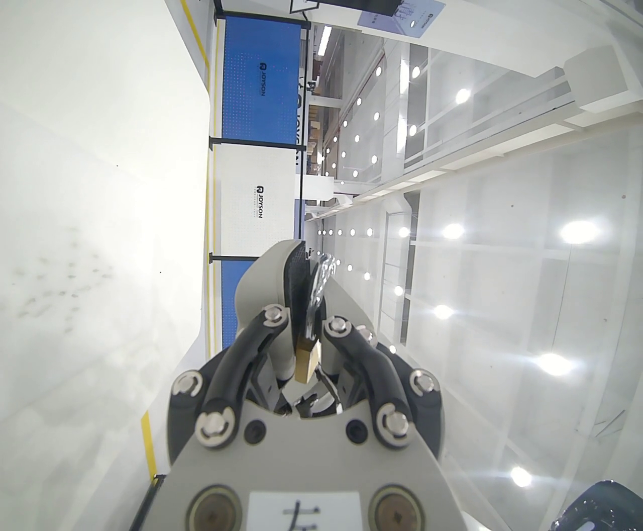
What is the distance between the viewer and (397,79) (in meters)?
5.501

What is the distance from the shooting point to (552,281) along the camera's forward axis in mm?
3612

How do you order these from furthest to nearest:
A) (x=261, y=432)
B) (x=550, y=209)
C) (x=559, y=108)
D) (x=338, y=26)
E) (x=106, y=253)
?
(x=550, y=209)
(x=559, y=108)
(x=338, y=26)
(x=106, y=253)
(x=261, y=432)

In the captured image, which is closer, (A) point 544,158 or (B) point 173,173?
(B) point 173,173

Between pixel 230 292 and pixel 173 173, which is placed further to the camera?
pixel 230 292

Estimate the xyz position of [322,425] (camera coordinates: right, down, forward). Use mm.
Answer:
(3, 41, 61)

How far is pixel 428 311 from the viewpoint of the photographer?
5654 mm

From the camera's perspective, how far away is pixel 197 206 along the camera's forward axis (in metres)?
0.533

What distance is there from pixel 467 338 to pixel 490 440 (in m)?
1.928

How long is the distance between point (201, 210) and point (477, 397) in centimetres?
603.1

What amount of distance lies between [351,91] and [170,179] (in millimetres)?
8731

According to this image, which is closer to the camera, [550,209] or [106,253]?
[106,253]

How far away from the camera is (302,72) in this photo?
110.55 inches

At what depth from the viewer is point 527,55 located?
2.648 meters

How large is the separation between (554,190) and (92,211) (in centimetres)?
533.3

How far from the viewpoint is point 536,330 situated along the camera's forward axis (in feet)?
12.373

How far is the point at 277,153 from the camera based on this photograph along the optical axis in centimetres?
293.6

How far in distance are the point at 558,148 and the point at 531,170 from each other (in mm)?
480

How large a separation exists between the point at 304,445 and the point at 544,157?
5.474 meters

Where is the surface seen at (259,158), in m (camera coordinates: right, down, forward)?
(-0.652, -1.319, 2.921)

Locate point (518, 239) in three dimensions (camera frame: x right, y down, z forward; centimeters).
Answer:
(358.3, -45.1, 401.0)

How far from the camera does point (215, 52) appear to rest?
269.3 centimetres

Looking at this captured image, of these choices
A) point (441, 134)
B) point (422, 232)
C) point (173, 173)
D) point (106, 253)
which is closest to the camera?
point (106, 253)
